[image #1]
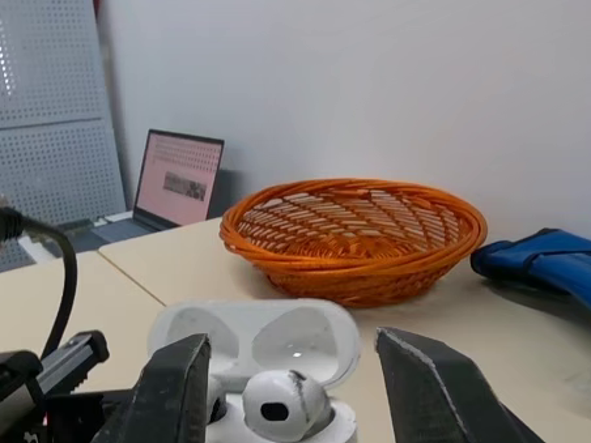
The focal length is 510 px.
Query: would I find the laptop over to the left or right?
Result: Left.
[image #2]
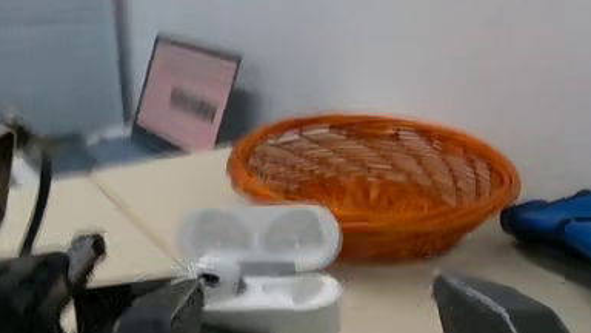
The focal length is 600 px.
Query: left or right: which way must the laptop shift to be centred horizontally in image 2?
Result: Right.
